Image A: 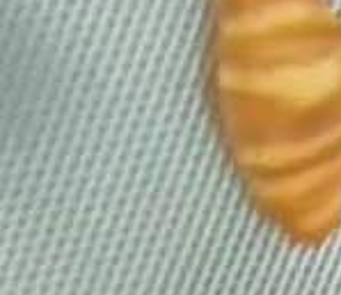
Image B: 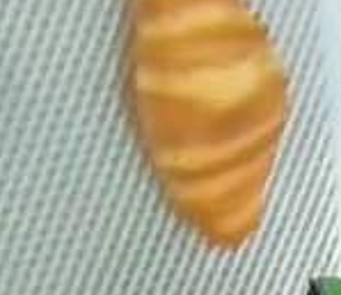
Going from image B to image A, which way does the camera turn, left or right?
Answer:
left
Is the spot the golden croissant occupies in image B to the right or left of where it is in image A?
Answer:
left
